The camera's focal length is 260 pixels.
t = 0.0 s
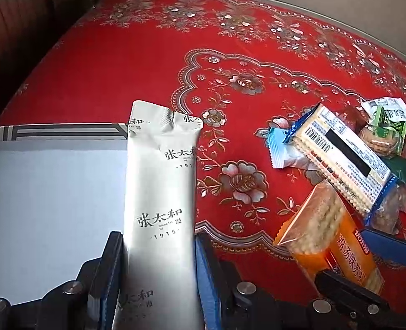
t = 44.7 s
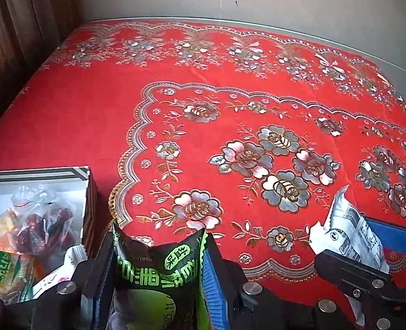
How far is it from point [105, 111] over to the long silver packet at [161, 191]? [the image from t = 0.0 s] 0.19 m.
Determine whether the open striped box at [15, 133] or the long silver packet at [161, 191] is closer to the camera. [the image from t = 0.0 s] The long silver packet.
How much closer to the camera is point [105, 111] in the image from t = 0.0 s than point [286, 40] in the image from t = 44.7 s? 0.29 m.
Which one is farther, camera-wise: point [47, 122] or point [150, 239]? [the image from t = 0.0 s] Point [47, 122].
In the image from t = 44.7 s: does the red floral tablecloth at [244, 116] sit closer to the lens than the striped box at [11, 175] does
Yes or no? No.
